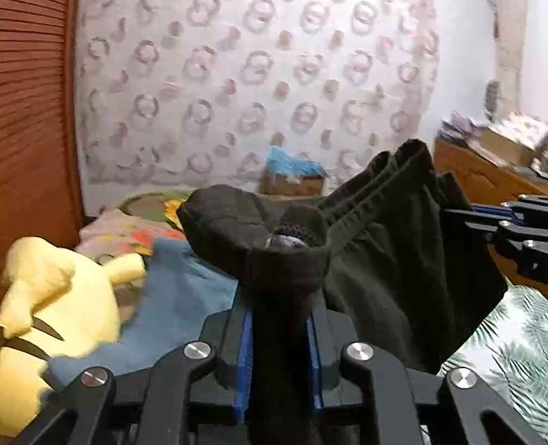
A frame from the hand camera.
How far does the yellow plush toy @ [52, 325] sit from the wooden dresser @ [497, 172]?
1.88 m

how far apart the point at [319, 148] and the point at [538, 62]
1.50 m

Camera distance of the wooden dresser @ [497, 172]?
1.48 m

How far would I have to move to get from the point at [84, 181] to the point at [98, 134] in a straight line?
0.33 m

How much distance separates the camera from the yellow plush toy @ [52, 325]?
0.39 m

